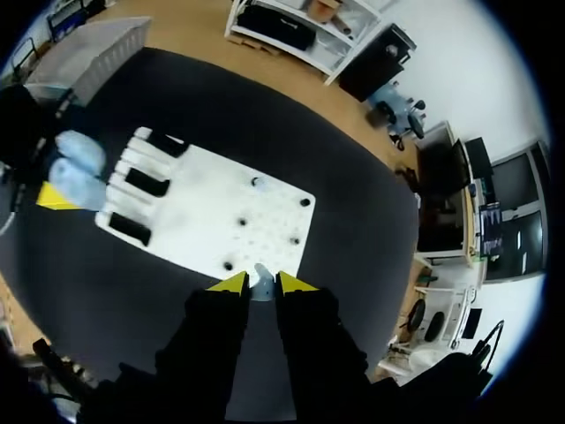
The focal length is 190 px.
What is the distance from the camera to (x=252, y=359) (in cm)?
21.7

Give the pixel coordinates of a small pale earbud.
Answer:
(261,276)

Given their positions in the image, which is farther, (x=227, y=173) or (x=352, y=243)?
(x=352, y=243)

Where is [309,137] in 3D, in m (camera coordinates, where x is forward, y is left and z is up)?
(0.323, -0.072, 0.127)

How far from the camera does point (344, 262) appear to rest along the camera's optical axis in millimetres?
302

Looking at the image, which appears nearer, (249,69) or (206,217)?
(206,217)

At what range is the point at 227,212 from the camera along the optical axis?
0.24 metres

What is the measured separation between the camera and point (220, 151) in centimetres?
25.9

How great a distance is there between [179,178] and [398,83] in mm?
2208

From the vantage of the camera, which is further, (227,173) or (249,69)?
(249,69)

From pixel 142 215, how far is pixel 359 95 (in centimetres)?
214.5

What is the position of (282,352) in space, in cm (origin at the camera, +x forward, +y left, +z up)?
(23.5, -1.9, -23.6)

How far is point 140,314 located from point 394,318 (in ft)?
1.76

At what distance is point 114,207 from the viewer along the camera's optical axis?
18.8 centimetres

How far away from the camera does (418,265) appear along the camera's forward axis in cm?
171.8

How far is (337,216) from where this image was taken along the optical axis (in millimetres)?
312

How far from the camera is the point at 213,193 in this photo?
9.46 inches

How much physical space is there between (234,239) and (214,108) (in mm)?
212
